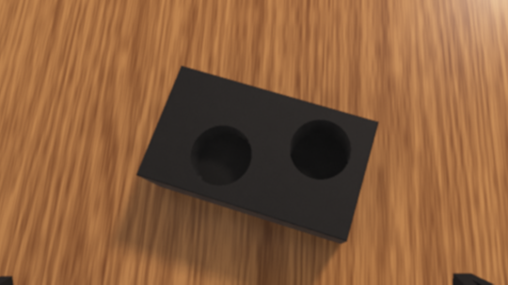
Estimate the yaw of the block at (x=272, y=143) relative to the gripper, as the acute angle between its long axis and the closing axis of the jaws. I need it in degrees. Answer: 18°
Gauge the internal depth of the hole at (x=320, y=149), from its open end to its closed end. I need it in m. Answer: 0.02 meters
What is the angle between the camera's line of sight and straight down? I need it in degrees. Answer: 15°
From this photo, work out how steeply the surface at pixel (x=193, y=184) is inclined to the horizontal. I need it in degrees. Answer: 0°
